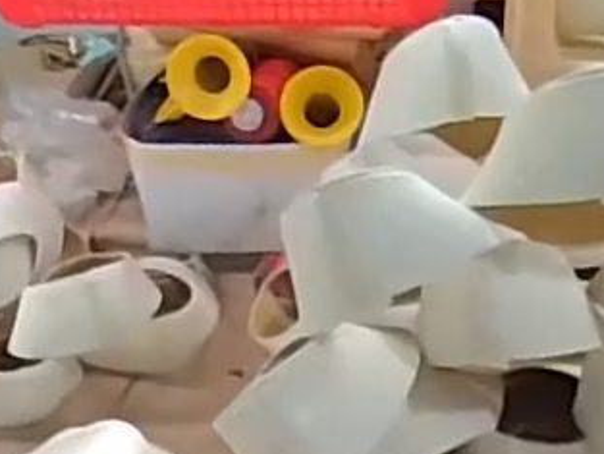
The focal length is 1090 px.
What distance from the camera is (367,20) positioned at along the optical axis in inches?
31.70

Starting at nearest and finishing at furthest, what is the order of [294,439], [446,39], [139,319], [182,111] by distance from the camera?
1. [294,439]
2. [446,39]
3. [139,319]
4. [182,111]

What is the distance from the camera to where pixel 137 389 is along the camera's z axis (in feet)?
2.511

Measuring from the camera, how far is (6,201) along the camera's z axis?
794mm

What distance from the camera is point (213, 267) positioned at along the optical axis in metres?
0.887

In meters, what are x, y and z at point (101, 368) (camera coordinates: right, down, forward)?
(-0.142, 0.099, 0.777)

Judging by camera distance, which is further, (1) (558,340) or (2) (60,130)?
(2) (60,130)

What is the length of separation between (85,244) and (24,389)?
204 millimetres

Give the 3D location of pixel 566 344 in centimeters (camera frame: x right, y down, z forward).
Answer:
(13.3, 5.9, 55.2)

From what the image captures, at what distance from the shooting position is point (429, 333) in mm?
575

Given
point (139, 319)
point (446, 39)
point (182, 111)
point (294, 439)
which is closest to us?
point (294, 439)

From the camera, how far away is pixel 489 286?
53.3 centimetres

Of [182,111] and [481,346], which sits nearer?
[481,346]

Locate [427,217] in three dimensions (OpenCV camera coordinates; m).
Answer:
(0.059, -0.005, 0.514)

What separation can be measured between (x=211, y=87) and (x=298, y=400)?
14.62 inches

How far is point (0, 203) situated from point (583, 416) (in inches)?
17.02

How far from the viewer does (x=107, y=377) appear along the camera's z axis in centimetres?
77.6

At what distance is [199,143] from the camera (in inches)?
33.67

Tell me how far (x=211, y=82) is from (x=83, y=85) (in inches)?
10.18

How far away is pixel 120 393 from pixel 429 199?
1.121 ft

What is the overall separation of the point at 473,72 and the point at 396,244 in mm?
211

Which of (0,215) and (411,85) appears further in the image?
(0,215)

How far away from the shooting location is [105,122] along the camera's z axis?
93.2 cm
